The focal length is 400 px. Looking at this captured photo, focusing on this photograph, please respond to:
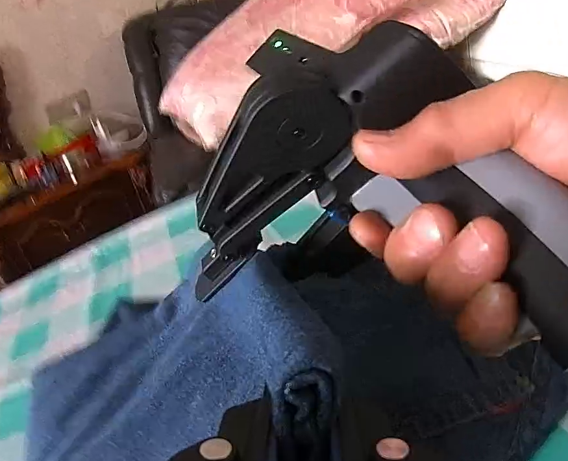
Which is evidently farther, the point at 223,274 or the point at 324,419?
the point at 223,274

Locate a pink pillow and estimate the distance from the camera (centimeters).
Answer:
[342,23], 73.1 centimeters

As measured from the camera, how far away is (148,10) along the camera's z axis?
1.293 m

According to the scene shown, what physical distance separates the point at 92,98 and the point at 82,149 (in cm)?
31.0

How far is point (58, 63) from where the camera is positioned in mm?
1235

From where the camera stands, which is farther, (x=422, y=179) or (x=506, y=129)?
(x=422, y=179)

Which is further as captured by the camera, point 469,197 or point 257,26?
point 257,26

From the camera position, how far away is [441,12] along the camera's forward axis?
2.599 feet

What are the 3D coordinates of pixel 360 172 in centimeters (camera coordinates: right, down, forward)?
(2.8, -2.2, 14.7)

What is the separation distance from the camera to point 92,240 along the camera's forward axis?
3.585ft

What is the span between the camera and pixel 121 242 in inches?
20.41

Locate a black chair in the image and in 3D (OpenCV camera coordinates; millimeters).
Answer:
(143, 64), at (-458, -549, 1171)

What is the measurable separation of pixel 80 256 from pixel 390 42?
1.726 ft

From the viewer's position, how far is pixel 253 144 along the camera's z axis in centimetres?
15.1

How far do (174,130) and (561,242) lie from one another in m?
1.188

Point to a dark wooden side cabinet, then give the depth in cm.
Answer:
(69, 211), 104.8 cm

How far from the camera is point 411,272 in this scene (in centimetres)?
11.8

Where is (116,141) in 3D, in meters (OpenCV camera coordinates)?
(-0.555, -0.304, 1.228)

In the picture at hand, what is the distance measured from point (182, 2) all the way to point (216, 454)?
1455 millimetres

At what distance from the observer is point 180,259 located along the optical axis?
436 millimetres
